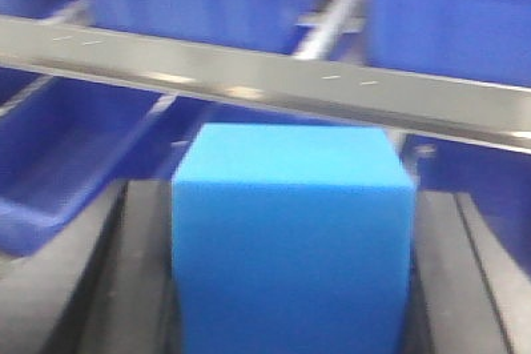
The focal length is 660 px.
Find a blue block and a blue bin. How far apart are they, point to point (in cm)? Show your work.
Blue block: pixel (294, 261), depth ≈ 9.5 cm
Blue bin: pixel (501, 1), depth ≈ 81.4 cm
Difference in the image plane ≈ 30.5 cm
Depth difference = 81.4 − 9.5 = 71.9 cm
Distance = √(difference in the image plane² + depth difference²) = √(30.5² + 71.9²) = 78.1 cm
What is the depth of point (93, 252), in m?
0.091
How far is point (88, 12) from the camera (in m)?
1.147
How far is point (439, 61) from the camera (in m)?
0.891
